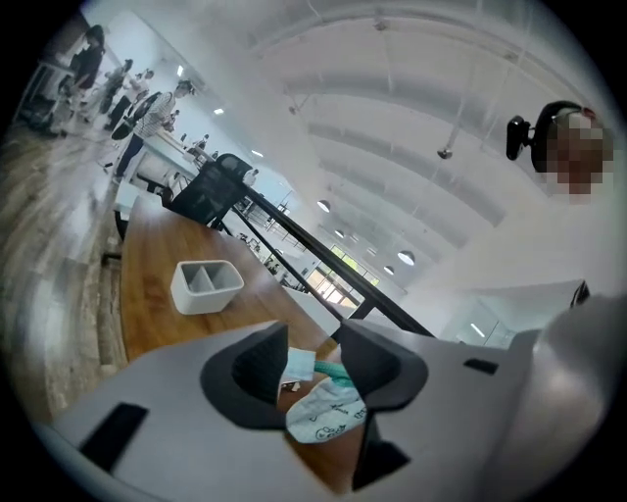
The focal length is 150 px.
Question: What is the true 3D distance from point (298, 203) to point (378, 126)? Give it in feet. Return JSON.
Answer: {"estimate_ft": 13.2}

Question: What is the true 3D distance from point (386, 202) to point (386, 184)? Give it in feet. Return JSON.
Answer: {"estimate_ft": 2.4}

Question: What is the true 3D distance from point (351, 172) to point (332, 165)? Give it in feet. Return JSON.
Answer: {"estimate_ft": 2.6}

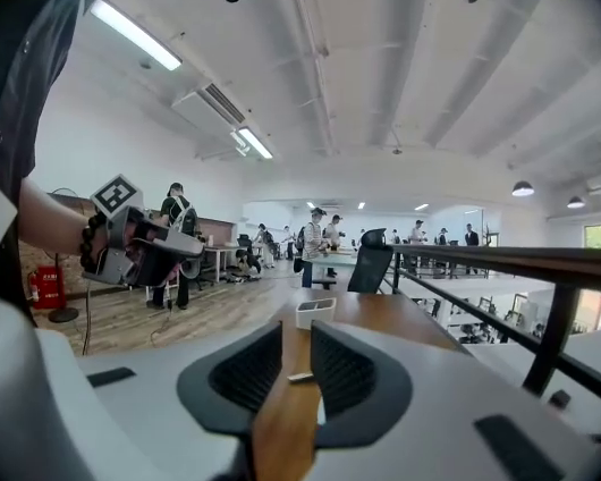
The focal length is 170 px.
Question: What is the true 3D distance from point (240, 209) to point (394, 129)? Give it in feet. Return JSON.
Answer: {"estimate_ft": 14.9}

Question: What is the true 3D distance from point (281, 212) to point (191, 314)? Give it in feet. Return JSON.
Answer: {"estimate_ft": 12.1}

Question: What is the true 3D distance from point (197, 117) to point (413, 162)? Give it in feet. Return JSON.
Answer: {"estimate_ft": 15.9}

